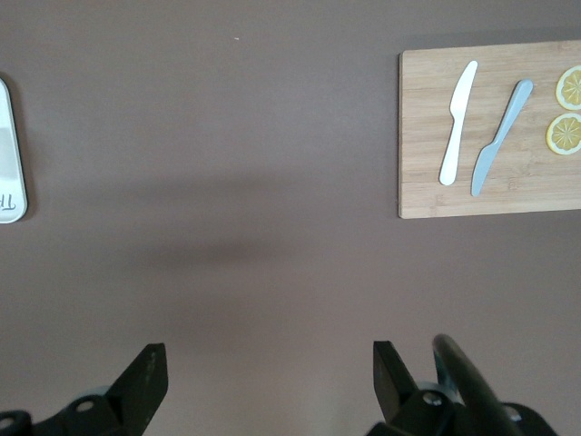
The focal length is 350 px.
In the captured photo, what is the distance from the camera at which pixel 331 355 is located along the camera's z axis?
590 mm

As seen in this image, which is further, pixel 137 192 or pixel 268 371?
pixel 268 371

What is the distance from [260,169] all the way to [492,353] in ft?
1.628

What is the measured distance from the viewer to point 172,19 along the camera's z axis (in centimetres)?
48.3

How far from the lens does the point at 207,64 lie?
19.49 inches

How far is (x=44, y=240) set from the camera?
546mm

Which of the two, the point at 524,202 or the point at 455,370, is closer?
the point at 455,370

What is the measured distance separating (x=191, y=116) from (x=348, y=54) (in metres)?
0.241

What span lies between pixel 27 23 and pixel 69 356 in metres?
0.514

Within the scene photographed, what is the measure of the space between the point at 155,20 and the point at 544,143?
581 millimetres

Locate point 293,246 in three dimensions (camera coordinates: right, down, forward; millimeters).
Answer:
(2, 42, 551)

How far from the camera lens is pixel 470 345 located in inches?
23.16

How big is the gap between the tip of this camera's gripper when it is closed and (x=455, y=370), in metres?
0.080

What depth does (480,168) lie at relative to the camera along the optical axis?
513 mm

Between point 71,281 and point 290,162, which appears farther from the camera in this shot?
point 71,281

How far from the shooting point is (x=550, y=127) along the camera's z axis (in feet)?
1.645

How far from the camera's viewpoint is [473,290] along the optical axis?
0.568m

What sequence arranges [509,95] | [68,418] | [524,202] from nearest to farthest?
[68,418]
[509,95]
[524,202]

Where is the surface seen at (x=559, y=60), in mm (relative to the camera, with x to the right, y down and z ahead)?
(371, -221, 484)

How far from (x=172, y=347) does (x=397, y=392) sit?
0.550 meters

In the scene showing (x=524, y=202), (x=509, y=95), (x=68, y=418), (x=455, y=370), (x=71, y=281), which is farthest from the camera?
(x=71, y=281)

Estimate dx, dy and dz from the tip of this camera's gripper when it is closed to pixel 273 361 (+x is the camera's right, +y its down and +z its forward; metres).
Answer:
(-0.021, 0.179, 0.428)

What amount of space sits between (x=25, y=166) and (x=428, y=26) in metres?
0.622

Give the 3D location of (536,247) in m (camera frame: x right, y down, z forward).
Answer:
(0.387, 0.045, 0.553)

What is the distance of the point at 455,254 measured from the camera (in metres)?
0.555

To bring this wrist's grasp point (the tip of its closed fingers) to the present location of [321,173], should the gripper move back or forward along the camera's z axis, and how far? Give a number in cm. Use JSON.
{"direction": "forward", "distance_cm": 36.4}

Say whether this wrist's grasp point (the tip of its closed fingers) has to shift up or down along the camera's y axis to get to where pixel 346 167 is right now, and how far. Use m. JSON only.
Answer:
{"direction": "up", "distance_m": 0.137}
